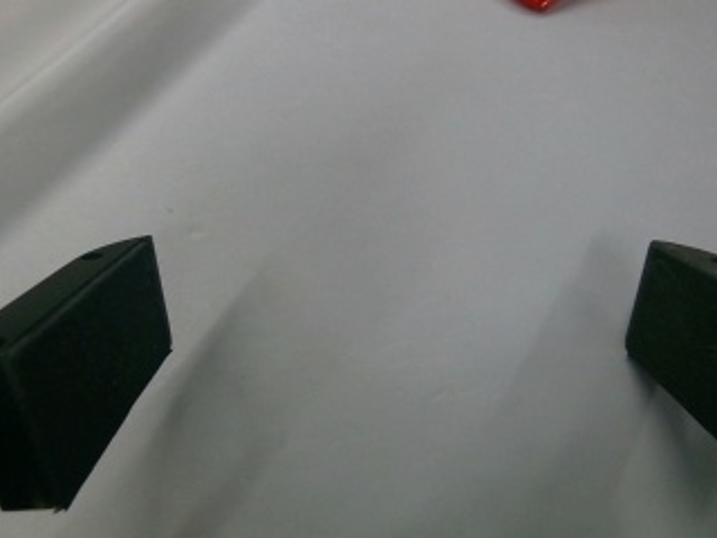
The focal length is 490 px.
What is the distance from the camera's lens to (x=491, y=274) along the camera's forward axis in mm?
108

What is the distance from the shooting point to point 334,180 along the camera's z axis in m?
0.122

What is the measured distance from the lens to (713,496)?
0.284ft

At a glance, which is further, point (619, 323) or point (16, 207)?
point (16, 207)

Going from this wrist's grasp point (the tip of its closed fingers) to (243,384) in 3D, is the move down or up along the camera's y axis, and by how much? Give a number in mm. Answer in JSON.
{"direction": "down", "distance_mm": 23}

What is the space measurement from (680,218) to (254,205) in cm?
9.9

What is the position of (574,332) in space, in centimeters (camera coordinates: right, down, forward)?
(4.5, 1.3, 10.1)

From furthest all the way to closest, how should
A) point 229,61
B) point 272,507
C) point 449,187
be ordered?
point 229,61
point 449,187
point 272,507

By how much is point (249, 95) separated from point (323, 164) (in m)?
0.033

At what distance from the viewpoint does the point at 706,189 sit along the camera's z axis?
0.358ft

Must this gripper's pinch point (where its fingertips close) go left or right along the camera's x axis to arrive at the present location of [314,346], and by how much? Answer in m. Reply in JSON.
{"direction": "left", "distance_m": 0.021}

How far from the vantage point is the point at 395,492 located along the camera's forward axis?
94mm

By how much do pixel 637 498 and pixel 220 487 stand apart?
80 millimetres

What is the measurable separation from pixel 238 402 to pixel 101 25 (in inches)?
5.08

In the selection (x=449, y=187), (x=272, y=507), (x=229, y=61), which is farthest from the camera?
(x=229, y=61)

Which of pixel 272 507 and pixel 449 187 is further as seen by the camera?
pixel 449 187

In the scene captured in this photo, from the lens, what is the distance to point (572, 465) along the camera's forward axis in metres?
0.091

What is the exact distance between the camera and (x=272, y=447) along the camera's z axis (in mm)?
100

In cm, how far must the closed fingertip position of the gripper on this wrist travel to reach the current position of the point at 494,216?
2.5

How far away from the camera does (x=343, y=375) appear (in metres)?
0.103

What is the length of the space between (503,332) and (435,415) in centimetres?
2.2

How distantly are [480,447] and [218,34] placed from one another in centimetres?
13.5

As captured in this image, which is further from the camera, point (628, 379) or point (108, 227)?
point (108, 227)

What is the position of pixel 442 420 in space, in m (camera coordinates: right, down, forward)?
(0.017, 0.030, 0.097)

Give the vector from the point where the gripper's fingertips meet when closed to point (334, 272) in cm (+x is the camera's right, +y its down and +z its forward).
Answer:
(-1.7, -0.1, 0.1)

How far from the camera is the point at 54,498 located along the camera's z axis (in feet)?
0.207

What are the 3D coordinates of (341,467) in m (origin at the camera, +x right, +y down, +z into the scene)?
(-0.003, 0.039, 0.097)
